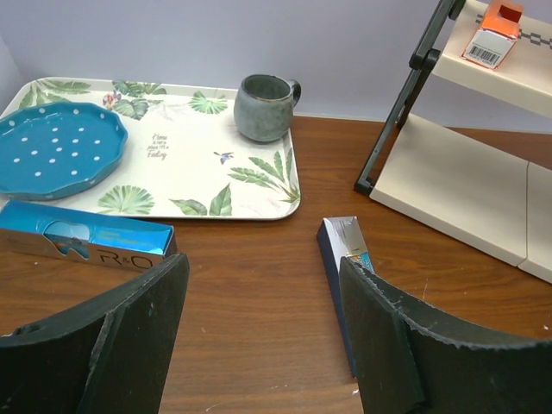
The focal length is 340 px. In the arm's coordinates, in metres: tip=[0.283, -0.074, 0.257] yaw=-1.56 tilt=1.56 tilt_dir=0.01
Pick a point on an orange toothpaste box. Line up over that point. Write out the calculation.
Orange toothpaste box: at (495, 38)
Spot straight below the gripper: (240, 395)
Gap right in the image ≈ 0.217 m
Gap up in the image ≈ 0.257 m
Image right, in the arm's axes = (cos(yaw), sin(yaw)) = (cos(-1.56), sin(-1.56)) = (0.011, -1.000)
Image up, in the arm's axes = (-sin(yaw), cos(yaw)) = (1.000, 0.011)
Move = gap right × image right + gap up × image up = 0.217 × (0.011, -1.000) + 0.257 × (1.000, 0.011) = (0.259, -0.214) m
Target = tip + move = (0.283, -0.074) + (0.259, -0.214) = (0.542, -0.288) m
Length of the move = √(0.259² + (-0.214)²) = 0.336 m
Lined up already (within 0.02 m)? 0.336 ≥ 0.02, so no
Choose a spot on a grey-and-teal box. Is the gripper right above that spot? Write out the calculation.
Grey-and-teal box: at (33, 228)
Spot straight below the gripper: (240, 395)
Gap right in the image ≈ -0.237 m
Gap up in the image ≈ 0.145 m
Image right, in the arm's axes = (cos(yaw), sin(yaw)) = (cos(-1.56), sin(-1.56)) = (0.011, -1.000)
Image up, in the arm's axes = (-sin(yaw), cos(yaw)) = (1.000, 0.011)
Move = gap right × image right + gap up × image up = -0.237 × (0.011, -1.000) + 0.145 × (1.000, 0.011) = (0.142, 0.239) m
Target = tip + move = (0.283, -0.074) + (0.142, 0.239) = (0.425, 0.165) m
Length of the move = √(0.142² + 0.239²) = 0.278 m
Lined up (within 0.02 m)? 0.278 ≥ 0.02, so no
